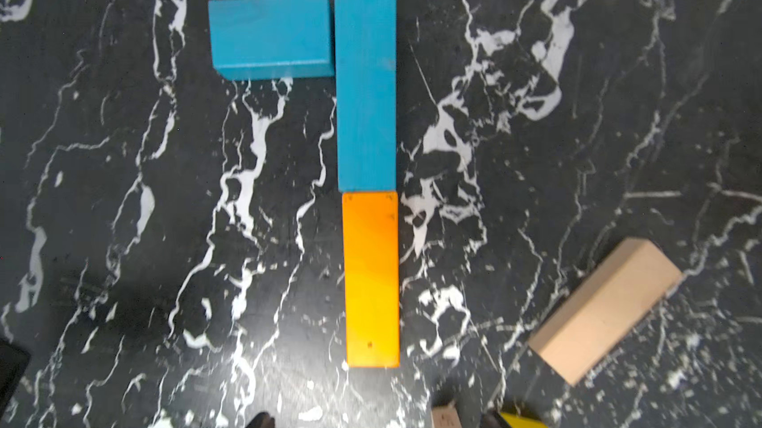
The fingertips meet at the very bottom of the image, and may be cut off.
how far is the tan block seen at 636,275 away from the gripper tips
6 in
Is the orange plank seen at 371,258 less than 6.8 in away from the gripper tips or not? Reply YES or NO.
YES
